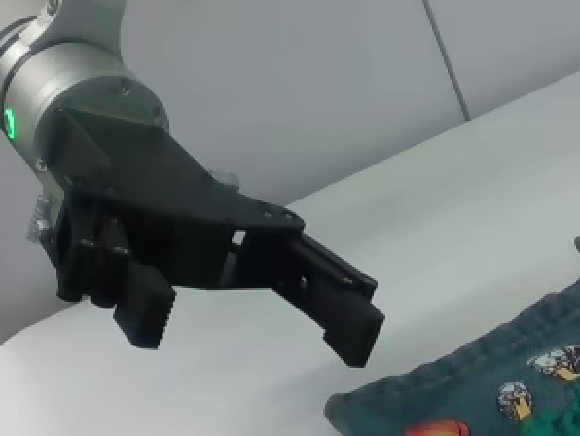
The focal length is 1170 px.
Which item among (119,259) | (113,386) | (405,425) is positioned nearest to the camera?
(119,259)

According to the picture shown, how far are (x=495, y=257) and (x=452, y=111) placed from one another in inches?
10.77

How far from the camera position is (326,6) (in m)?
0.86

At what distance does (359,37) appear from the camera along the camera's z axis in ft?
2.87

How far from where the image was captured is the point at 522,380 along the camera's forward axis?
20.55 inches

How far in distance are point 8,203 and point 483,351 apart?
421 mm

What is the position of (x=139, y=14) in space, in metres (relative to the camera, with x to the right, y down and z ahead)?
(-0.107, -0.144, 0.829)

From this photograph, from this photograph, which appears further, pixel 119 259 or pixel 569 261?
pixel 569 261

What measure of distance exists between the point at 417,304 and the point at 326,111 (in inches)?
11.00

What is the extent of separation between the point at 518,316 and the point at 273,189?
1.168 ft

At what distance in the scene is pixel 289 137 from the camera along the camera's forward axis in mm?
885

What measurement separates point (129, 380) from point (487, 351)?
243mm

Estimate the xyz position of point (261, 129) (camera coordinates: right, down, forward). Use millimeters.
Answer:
(-21, -66, 877)

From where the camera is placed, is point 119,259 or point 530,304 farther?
point 530,304

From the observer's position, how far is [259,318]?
0.71 metres

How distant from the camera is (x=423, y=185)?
81.7 centimetres

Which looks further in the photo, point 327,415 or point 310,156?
point 310,156

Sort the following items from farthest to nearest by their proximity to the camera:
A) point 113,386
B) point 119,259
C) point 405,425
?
point 113,386, point 405,425, point 119,259

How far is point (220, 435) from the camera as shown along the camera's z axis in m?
0.59

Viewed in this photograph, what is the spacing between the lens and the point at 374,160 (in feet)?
2.97

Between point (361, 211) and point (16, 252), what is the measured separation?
254mm

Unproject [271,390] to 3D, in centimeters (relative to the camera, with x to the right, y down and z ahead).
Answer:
(-1.0, 9.0, 61.5)

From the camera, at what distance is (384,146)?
906mm
